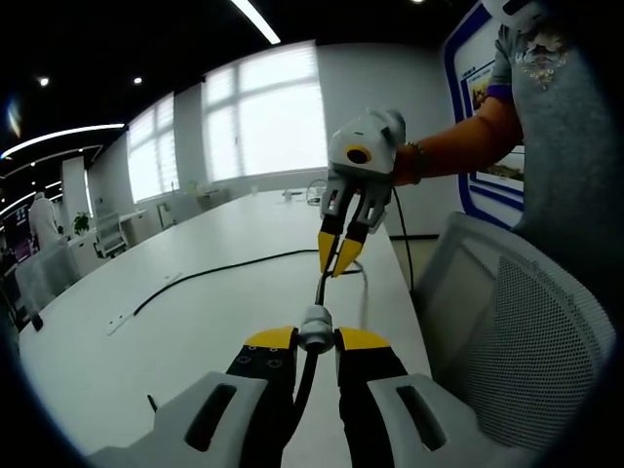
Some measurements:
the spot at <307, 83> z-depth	2141 mm
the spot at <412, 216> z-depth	2386 mm
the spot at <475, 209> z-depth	1669 mm
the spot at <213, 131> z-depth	2657 mm
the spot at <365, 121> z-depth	198 mm
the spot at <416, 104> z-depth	1878 mm
